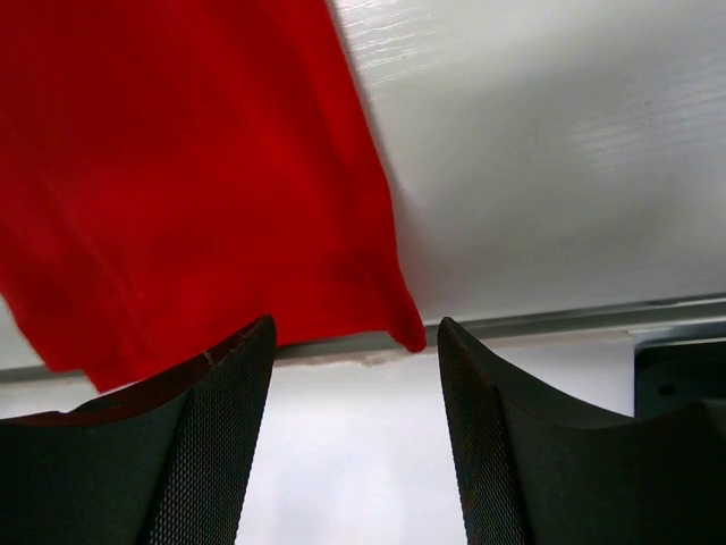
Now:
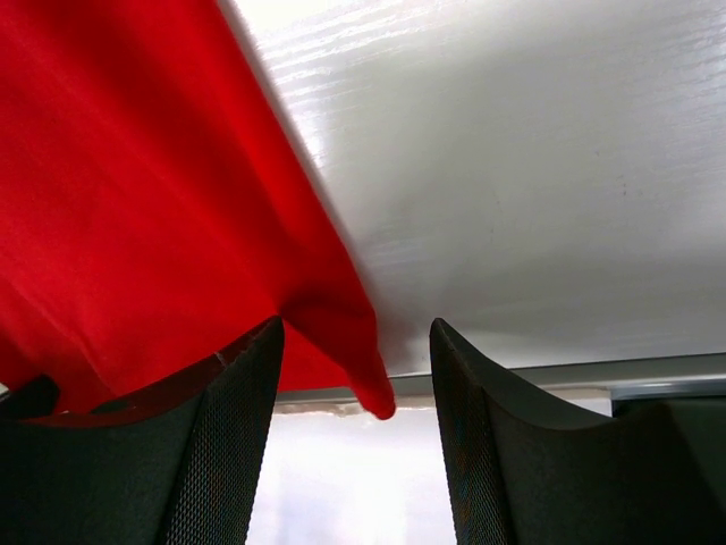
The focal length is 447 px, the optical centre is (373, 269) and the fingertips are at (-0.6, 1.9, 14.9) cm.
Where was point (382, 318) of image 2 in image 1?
[418, 262]
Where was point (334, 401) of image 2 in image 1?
[361, 353]
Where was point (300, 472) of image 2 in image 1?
[315, 432]
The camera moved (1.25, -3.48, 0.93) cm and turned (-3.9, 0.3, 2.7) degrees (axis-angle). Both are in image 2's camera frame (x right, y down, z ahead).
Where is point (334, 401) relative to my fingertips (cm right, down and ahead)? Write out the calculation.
Match in image 1: (361, 353)
Lens distortion: small
Without the rotation = (361, 353) rotated by (3.9, -0.3, -2.7) degrees = (362, 322)
Parallax in y = 322 - 401 = -79 px
Pixels from centre = 322 - 269 = 53 px
Depth = (focal length · move down - pixels from centre · move ahead) / parallax = (447 · (-3.48) - 53 · 0.93) / (-79) = (-1555.56 - 49.29) / (-79) = -1604.85 / (-79) = 20.3 cm
Right of the camera = (x - centre x) · depth / focal length = (334 - 373) · 20.3 / 447 = -1.8 cm
Down from the camera = (y - centre y) · depth / focal length = (401 - 269) · 20.3 / 447 = 6.0 cm
From the fingertips = (right, down, depth) - fingertips = (-1.8, 6.0, 20.3) - (-0.6, 1.9, 14.9) = (-1.2, 4.1, 5.4) cm
If I closed now, would that point be between the fingertips? no
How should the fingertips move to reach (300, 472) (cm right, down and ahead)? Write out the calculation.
Match in image 1: (315, 432)
Lens distortion: small
Without the rotation = (315, 432) rotated by (3.9, -0.3, -2.7) degrees = (321, 401)
Parallax in y = 401 - 472 = -71 px
Pixels from centre = 401 - 269 = 132 px
Depth = (focal length · move down - pixels from centre · move ahead) / parallax = (447 · (-3.48) - 132 · 0.93) / (-71) = (-1555.56 - 122.76) / (-71) = -1678.32 / (-71) = 23.6 cm
Right of the camera = (x - centre x) · depth / focal length = (300 - 373) · 23.6 / 447 = -3.9 cm
Down from the camera = (y - centre y) · depth / focal length = (472 - 269) · 23.6 / 447 = 10.7 cm
From the fingertips = (right, down, depth) - fingertips = (-3.9, 10.7, 23.6) - (-0.6, 1.9, 14.9) = (-3.3, 8.8, 8.7) cm
If I closed now, would that point be between the fingertips? no
